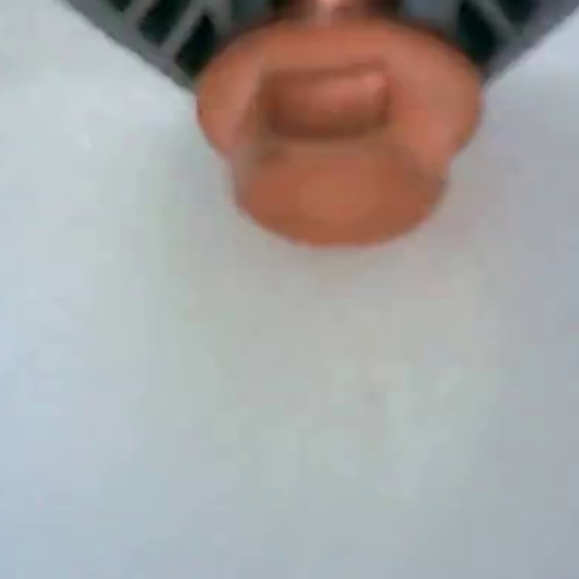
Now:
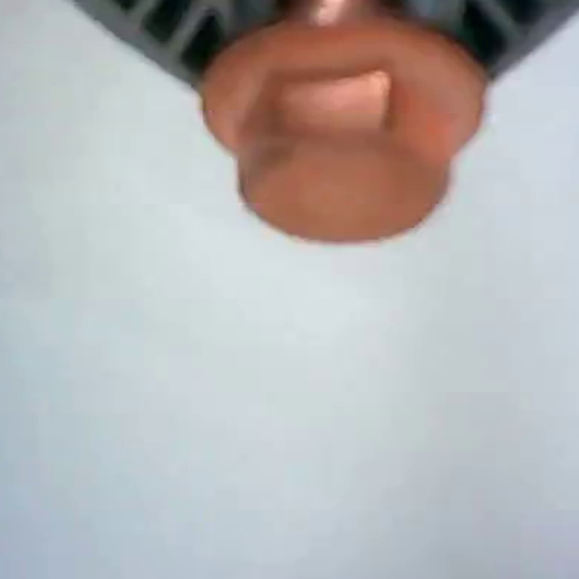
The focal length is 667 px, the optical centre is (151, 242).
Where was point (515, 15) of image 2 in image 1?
on the gripper
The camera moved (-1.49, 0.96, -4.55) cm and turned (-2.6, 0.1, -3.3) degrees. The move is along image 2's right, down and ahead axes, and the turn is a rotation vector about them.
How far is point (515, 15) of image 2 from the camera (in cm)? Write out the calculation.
In image 1: it moves with the camera, so can't triangulate
Depth ~ 7.1 cm
